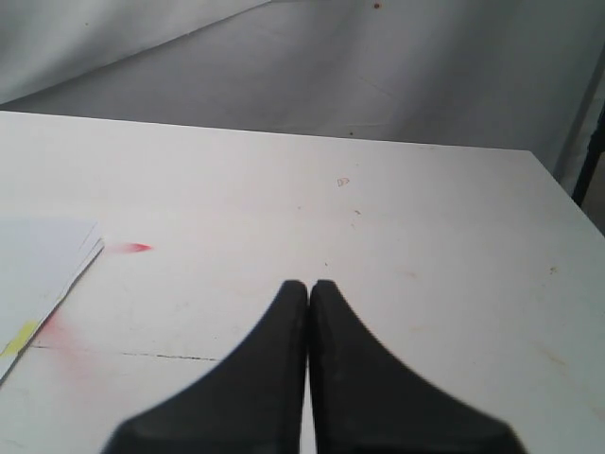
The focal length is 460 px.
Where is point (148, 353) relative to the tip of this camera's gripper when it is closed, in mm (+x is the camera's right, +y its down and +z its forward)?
(-109, 69, 212)

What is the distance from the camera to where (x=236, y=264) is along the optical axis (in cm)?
42.2

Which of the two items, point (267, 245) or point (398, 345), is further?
point (267, 245)

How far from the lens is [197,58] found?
2.912 ft

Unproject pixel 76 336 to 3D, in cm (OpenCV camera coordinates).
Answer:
(-16.3, 9.3, 34.1)

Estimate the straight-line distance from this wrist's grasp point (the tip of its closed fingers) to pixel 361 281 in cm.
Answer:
30.0

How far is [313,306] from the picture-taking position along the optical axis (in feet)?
0.328

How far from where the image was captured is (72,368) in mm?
317

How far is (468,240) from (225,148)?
12.95 inches

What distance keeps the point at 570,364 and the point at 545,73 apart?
28.05 inches

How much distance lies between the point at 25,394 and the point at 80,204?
0.762 ft

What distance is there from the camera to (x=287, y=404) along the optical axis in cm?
6.2

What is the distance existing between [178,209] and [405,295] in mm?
249

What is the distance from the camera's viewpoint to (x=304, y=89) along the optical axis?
36.33 inches

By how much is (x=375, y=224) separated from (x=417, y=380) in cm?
42.6

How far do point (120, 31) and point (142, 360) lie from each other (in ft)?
2.325

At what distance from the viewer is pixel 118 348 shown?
0.333 meters

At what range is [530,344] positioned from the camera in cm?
36.4

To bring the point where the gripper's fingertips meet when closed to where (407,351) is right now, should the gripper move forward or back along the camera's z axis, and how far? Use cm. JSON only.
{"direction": "forward", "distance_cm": 22.9}

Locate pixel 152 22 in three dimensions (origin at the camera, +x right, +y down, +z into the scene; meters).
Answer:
(-0.267, -0.334, 0.844)

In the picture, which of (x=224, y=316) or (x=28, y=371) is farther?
(x=224, y=316)

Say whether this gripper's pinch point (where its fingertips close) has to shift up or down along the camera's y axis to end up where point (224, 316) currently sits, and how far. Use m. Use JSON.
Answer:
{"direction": "down", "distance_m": 0.051}

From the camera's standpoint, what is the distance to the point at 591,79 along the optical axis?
0.901 metres

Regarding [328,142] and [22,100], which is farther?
[22,100]

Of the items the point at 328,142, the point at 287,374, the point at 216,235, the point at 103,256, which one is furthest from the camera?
the point at 328,142

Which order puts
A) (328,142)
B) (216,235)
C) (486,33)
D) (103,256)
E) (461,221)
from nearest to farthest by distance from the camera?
(103,256) < (216,235) < (461,221) < (328,142) < (486,33)

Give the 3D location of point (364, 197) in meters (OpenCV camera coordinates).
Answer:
(0.073, -0.012, 0.539)
